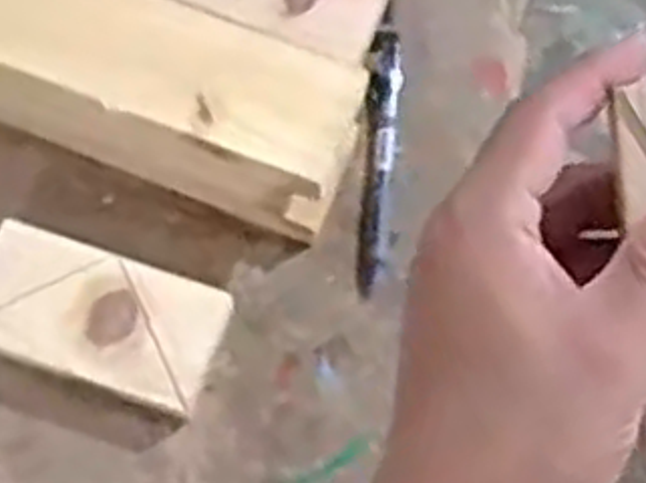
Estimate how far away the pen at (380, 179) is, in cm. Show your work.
Edge pixels: (389, 27), (369, 296)
Actual span across the view: about 14.5 cm
Span in pixels = sqrt((389 - 369)^2 + (296 - 27)^2) = 270 px
Focal length: about 1260 px
Depth = focal length * actual span / span in pixels = 1260 * 14.5 / 270 = 67.7 cm
